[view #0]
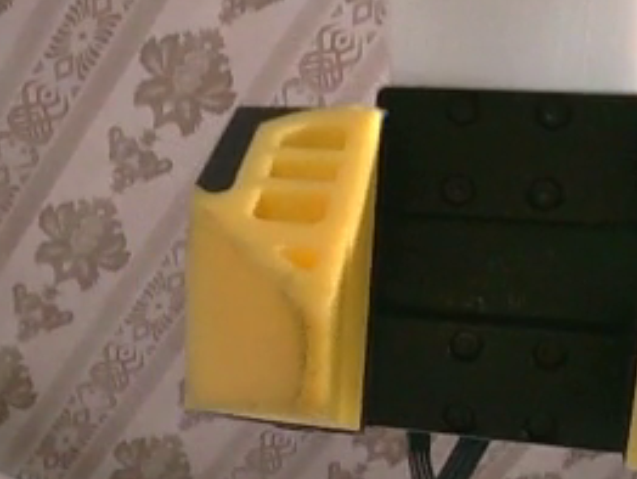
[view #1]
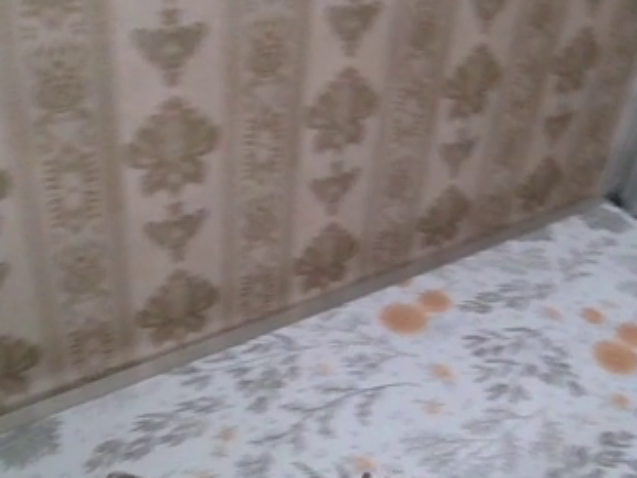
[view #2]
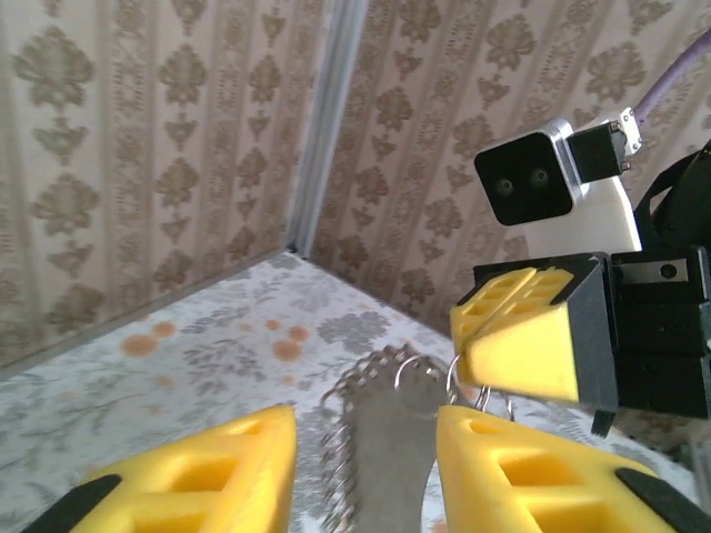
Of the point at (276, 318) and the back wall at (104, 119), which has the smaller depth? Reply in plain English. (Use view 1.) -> From the camera's viewpoint, the closer of the point at (276, 318) and the back wall at (104, 119) is the back wall at (104, 119).
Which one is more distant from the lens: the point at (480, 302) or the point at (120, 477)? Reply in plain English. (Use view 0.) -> Of the point at (480, 302) and the point at (120, 477), the one sitting further away is the point at (120, 477).
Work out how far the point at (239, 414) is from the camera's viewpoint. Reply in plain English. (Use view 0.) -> The depth of the point at (239, 414) is 12.8 cm.
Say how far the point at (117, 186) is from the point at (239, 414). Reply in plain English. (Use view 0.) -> In the real scene, the point at (117, 186) and the point at (239, 414) are separated by 54.0 cm, point to point.
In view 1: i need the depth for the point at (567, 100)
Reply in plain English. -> The z-distance from the camera to the point at (567, 100) is 76.7 cm.
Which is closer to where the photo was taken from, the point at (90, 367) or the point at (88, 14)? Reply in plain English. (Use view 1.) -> Out of the point at (90, 367) and the point at (88, 14), closest to the camera is the point at (88, 14).
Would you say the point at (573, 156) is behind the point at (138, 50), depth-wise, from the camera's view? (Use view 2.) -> No.
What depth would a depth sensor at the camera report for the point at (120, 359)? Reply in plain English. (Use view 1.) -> The z-distance from the camera to the point at (120, 359) is 58.5 cm.
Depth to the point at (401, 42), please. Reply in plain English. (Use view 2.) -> The estimated depth of the point at (401, 42) from the camera is 66.3 cm.
